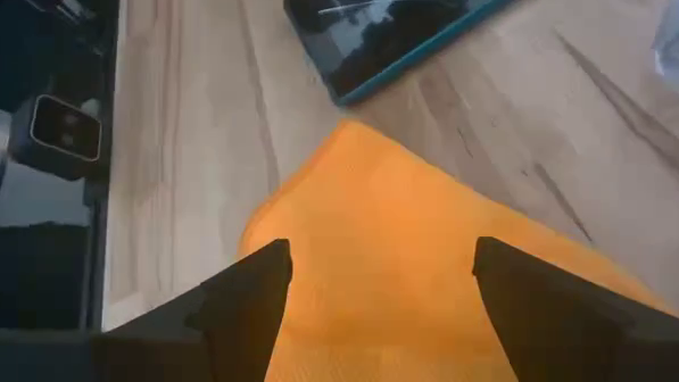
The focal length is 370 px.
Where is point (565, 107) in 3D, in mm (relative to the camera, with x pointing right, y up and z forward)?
(94, 35, 150)

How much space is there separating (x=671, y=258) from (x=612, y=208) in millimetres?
23

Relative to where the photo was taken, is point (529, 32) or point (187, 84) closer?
point (529, 32)

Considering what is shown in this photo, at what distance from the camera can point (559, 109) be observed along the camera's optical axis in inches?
5.92

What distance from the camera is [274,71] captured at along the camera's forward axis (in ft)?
0.774

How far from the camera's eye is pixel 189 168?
239 mm

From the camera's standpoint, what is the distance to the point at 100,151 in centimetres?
27.6

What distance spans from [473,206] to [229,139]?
0.509 ft

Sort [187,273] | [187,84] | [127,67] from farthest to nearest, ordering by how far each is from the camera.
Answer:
[127,67]
[187,84]
[187,273]

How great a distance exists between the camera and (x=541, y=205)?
14.1 centimetres

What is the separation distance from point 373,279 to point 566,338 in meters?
0.082

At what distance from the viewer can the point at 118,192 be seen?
0.263m

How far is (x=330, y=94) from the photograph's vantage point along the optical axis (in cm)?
20.2

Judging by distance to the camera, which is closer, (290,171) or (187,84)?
(290,171)

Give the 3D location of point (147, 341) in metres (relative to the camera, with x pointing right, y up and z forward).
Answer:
(-0.022, -0.018, 0.044)

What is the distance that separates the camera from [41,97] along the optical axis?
254mm

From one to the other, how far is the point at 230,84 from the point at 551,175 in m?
0.202

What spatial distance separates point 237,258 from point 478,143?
133mm

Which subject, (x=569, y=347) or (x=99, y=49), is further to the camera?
(x=99, y=49)

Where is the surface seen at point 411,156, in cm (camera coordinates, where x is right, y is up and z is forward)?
(3.2, 1.6, 16.5)

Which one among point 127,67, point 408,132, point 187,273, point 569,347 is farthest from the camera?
point 127,67

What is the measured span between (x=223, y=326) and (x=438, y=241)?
0.099m

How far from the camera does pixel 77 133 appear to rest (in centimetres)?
26.6
